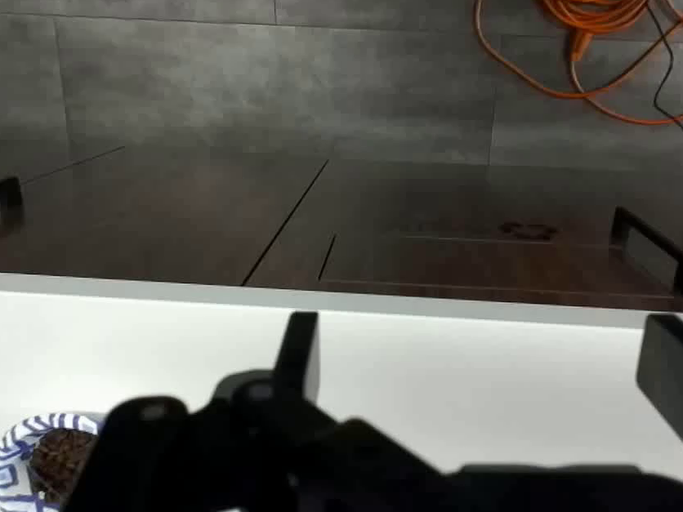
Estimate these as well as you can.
The distance from the camera to the white counter at pixel (450,395) comes out to 19.2 inches.
The camera is separated from the spot at (590,264) by 26.5 inches.
Relative to the camera, the spot at (91,407) sits at a depth of 20.6 inches.
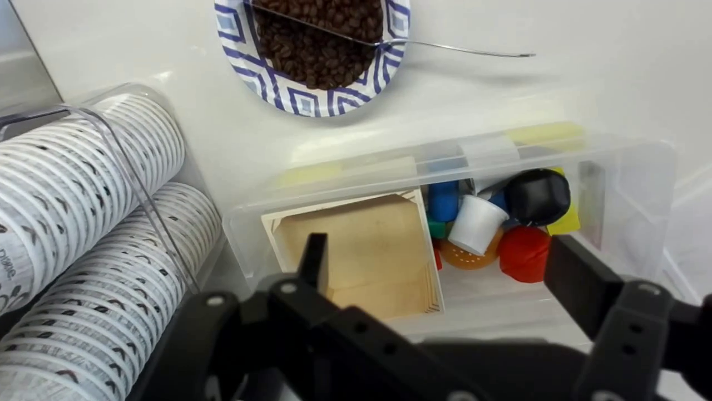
The distance from the camera to the spot at (454,292) comes out to 19.3 inches.
The camera is separated from the spot at (221,58) by 14.3 inches.
Relative to the camera, the wooden box at pixel (364,245) sits at a depth of 16.1 inches.
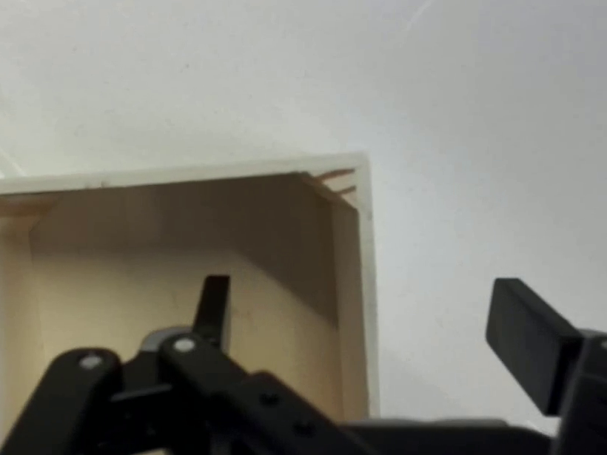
The distance from the camera to the spot at (426,443) comes out to 3.6 inches.
The camera is separated from the box at pixel (113,288) by 8.6 inches.
Relative to the camera, the spot at (440,324) sits at a depth of 9.1 inches.
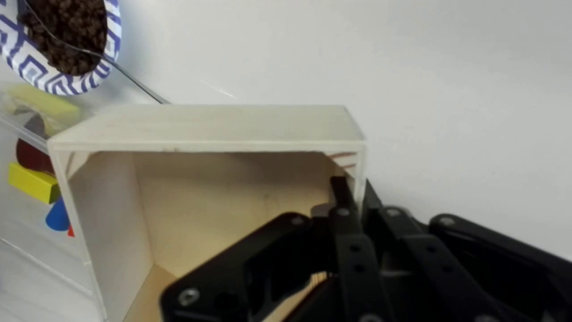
The distance from the camera to the container at pixel (25,133) comes out to 14.4 inches.
The camera is separated from the spot at (266,91) by 12.3 inches.
Relative to the camera, the wooden box at pixel (206,124) sits at a depth of 6.2 inches.
